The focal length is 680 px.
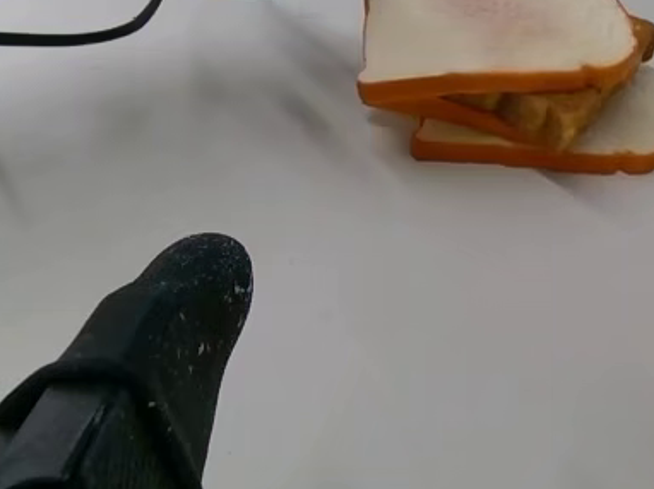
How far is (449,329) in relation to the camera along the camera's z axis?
26.0 cm

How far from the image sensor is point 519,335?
0.257 metres

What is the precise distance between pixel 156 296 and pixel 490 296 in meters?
0.208

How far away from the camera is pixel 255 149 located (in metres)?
0.341

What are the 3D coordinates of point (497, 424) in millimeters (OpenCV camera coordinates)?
(59, 62, 231)

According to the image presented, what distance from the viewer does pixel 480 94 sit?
31.3 cm

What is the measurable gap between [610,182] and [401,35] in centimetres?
12.5

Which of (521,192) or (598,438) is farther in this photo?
(521,192)

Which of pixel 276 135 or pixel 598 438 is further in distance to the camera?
pixel 276 135

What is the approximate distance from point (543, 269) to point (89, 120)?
240 mm

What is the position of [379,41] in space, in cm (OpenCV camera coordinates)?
(2.5, -9.7, 31.8)

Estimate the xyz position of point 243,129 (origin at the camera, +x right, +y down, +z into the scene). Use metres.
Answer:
(-0.042, -0.059, 0.353)

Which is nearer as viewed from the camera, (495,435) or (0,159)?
(495,435)

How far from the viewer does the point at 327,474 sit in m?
0.219

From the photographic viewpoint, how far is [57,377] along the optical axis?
0.229 feet

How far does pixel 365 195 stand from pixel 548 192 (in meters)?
0.088

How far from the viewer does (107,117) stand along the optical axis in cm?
36.4

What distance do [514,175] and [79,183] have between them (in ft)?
0.676

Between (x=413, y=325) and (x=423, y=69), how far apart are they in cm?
12.0

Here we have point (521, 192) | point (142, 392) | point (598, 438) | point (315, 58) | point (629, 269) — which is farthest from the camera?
point (315, 58)

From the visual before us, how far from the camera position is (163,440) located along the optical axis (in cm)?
7.3

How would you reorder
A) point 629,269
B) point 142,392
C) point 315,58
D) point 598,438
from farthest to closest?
point 315,58 > point 629,269 > point 598,438 > point 142,392

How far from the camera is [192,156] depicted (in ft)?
1.112
